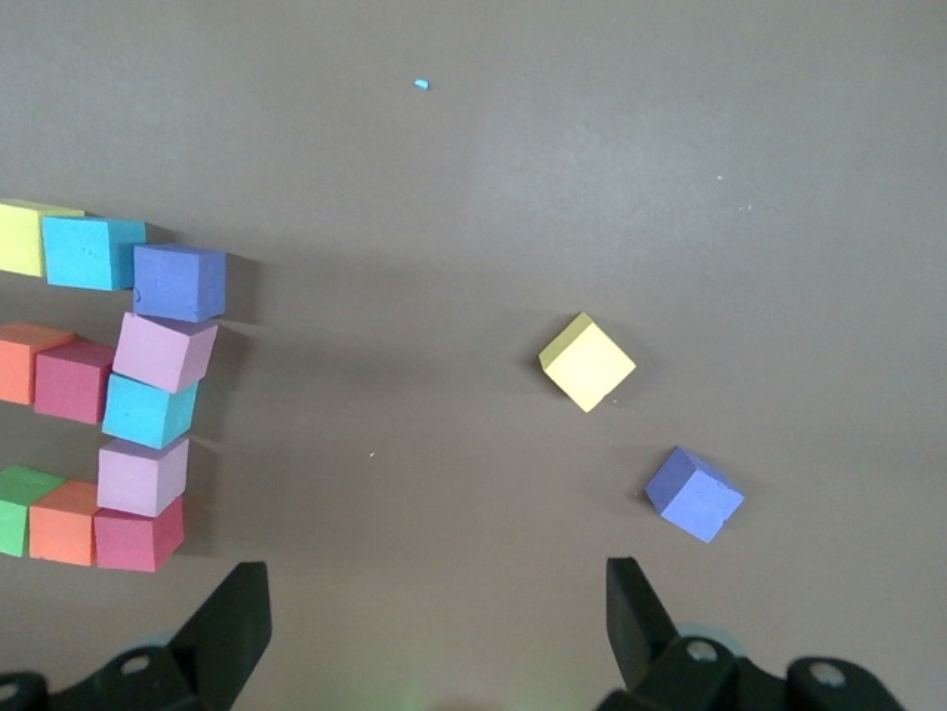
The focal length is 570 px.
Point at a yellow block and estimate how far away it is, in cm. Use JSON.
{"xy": [583, 362], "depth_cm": 51.8}
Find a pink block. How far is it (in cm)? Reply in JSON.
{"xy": [139, 477], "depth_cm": 55.5}
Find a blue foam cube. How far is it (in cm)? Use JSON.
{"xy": [691, 495], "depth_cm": 54.8}
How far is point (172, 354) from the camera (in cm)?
52.5
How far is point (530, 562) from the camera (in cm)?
63.5
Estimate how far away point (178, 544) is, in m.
0.627
